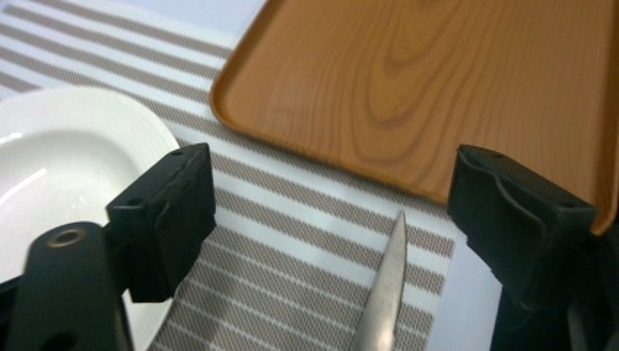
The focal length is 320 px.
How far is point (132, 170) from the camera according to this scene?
0.672 ft

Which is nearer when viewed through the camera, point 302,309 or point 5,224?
point 302,309

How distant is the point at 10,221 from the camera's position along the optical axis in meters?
0.211

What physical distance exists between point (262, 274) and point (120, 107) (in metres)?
0.144

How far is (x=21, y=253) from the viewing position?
20.4 centimetres

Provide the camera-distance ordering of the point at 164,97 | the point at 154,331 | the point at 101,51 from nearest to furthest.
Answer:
the point at 154,331 → the point at 164,97 → the point at 101,51

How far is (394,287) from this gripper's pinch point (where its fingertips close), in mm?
102

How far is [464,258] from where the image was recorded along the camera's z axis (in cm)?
18.7

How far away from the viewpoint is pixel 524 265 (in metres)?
0.075

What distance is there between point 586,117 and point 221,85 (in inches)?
10.22

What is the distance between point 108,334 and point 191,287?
157mm

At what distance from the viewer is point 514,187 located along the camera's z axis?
0.078 metres

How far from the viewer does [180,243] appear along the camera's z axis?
8.1 centimetres

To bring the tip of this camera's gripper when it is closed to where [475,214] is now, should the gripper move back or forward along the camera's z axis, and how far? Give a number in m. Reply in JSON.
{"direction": "back", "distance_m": 0.019}

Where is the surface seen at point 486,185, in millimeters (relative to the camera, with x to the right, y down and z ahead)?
(48, 3, 86)

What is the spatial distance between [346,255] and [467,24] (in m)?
0.212

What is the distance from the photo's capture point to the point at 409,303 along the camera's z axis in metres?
0.180

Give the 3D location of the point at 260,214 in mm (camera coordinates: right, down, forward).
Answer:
(-32, 25, 208)

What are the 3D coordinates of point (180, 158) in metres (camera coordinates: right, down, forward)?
(-0.038, -0.005, 0.092)

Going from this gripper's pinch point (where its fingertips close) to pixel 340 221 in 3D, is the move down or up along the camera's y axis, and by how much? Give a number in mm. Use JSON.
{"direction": "down", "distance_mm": 27}

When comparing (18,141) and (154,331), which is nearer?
(154,331)

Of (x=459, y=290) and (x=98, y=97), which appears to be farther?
(x=98, y=97)

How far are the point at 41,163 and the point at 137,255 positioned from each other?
0.692ft

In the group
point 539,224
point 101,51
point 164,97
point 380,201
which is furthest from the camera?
point 101,51

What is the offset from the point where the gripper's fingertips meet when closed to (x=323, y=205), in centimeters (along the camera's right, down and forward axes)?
(-0.1, 1.7, 9.5)

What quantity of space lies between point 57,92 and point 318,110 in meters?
0.184

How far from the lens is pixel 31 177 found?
0.219 m
